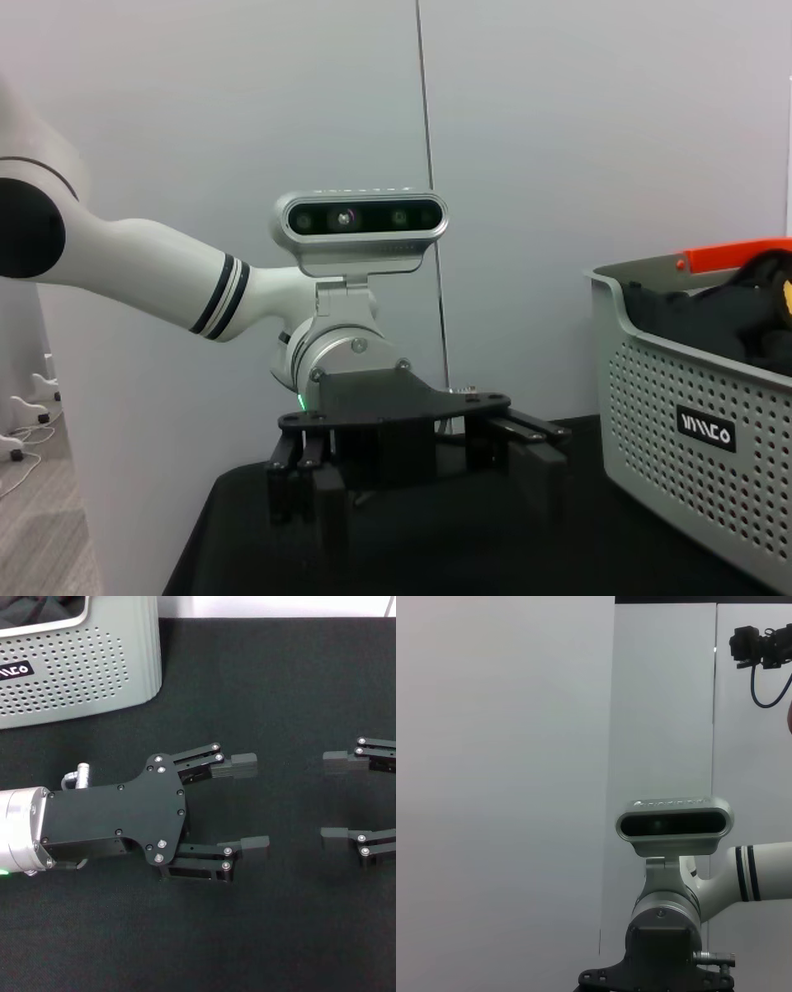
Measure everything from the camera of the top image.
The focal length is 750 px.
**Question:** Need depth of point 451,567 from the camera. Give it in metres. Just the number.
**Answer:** 0.564

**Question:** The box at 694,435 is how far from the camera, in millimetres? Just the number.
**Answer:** 538

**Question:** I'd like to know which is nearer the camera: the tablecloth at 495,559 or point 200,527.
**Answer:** tablecloth at 495,559

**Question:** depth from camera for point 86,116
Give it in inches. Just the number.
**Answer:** 27.6

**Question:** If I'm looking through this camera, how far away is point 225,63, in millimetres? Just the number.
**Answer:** 713

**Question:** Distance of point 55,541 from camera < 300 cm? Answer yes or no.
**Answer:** yes

